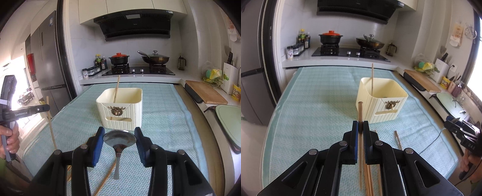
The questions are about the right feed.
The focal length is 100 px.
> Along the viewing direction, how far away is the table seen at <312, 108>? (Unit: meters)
0.362 m
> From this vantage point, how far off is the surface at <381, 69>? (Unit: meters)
0.845 m
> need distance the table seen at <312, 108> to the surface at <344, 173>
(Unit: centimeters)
27.2 cm
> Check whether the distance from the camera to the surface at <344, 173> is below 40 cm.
Yep
